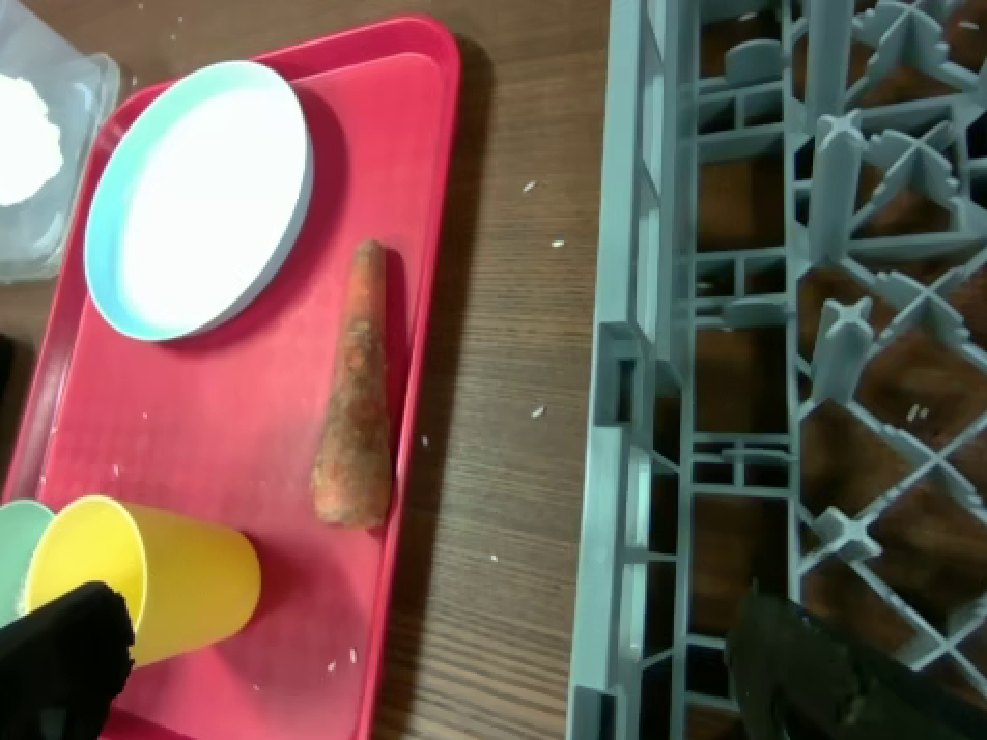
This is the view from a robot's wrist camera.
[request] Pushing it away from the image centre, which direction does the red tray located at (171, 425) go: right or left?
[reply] left
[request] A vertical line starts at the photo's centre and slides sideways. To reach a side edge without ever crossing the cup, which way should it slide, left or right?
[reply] right
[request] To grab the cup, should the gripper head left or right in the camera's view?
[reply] left
